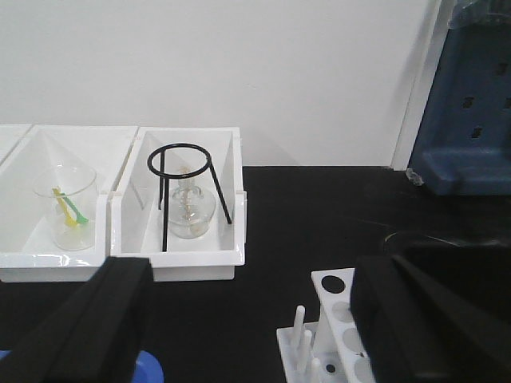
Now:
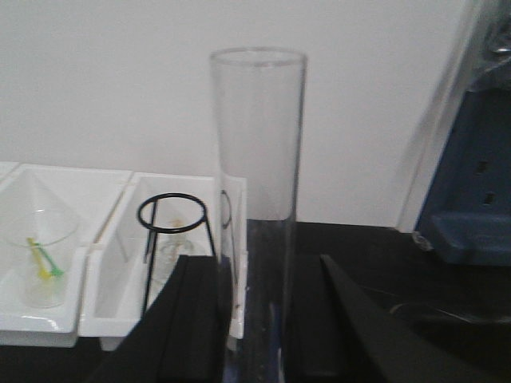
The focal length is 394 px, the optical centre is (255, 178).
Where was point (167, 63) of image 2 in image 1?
[162, 19]
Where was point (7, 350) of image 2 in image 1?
[46, 288]
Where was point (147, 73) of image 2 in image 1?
[144, 31]
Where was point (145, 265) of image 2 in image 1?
[160, 210]
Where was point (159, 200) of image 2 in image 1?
[165, 151]
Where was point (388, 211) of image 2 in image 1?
[381, 150]
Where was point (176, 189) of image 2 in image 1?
[180, 140]
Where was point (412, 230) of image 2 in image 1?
[406, 168]
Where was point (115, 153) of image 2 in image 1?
[121, 111]
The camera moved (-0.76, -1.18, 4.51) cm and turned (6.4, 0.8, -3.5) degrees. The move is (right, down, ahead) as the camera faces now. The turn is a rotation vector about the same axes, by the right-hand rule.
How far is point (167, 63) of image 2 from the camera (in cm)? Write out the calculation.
Match in image 1: (162, 19)
Lens distortion: small
Corrected for the turn = (162, 19) rotated by (-6.4, -0.8, 3.5) degrees = (168, 62)
Shift in x = 168 - 167 = 1 px, too small to triangulate
Depth by eye: about 56.4 cm
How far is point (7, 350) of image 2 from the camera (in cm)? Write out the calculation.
Match in image 1: (46, 288)
Lens distortion: small
Corrected for the turn = (46, 288) rotated by (-6.4, -0.8, 3.5) degrees = (23, 324)
Shift in y = 324 - 350 = -26 px
Pixels from centre = 324 - 178 = 146 px
Depth = (focal length * move down - pixels from centre * move ahead) / shift = (394 * (-1.18) - 146 * 4.51) / (-26) = (-464.92 - 658.46) / (-26) = -1123.38 / (-26) = 43.2 cm
